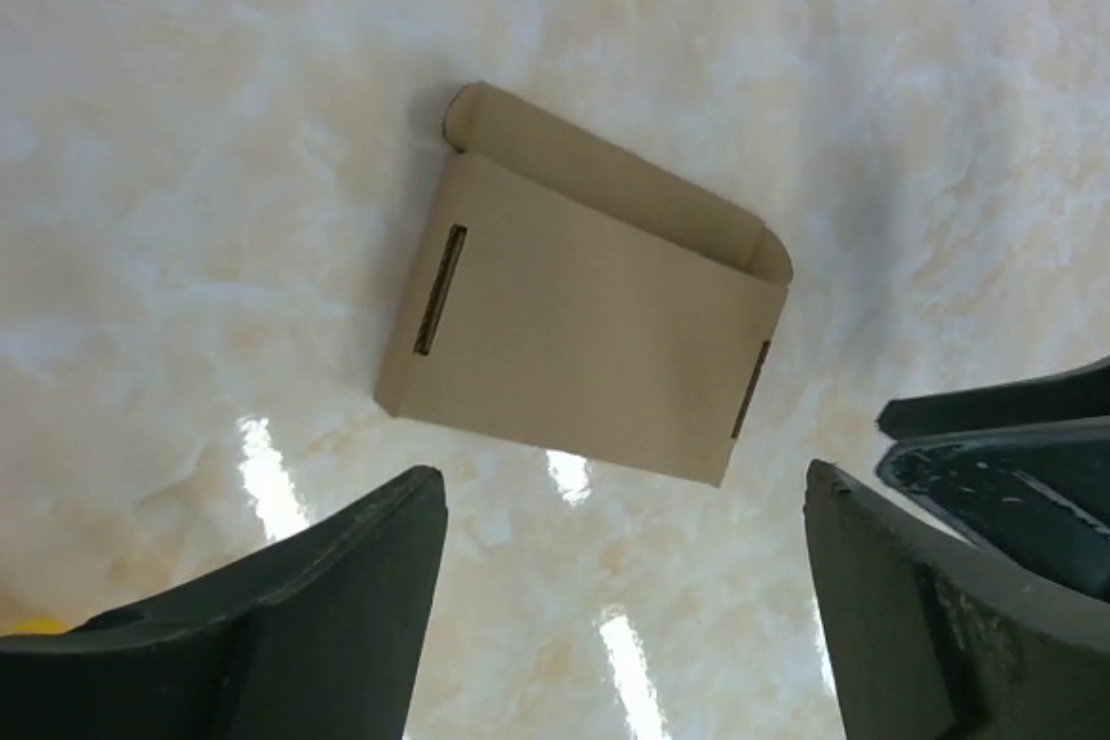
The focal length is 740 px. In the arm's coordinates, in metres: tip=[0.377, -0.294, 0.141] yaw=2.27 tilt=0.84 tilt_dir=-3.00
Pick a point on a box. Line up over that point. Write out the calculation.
Box: pixel (592, 302)
Where the gripper would land: (470, 401)
Error right in the image: about 0.041 m
Error up in the image: about 0.029 m
Image right, in the arm's axes = (cos(yaw), sin(yaw)) = (cos(2.27), sin(2.27)) = (-0.644, 0.765)
Image up, in the arm's axes = (-sin(yaw), cos(yaw)) = (-0.765, -0.644)
Move = error right * image right + error up * image up = 0.041 * (-0.644, 0.765) + 0.029 * (-0.765, -0.644) = (-0.049, 0.013) m
Goal = tip + move = (0.377, -0.294) + (-0.049, 0.013) = (0.328, -0.281) m
Length of the move = sqrt((-0.049)^2 + 0.013^2) = 0.051 m
Lined up before the move (within 0.02 m)? 0.051 >= 0.02, so no
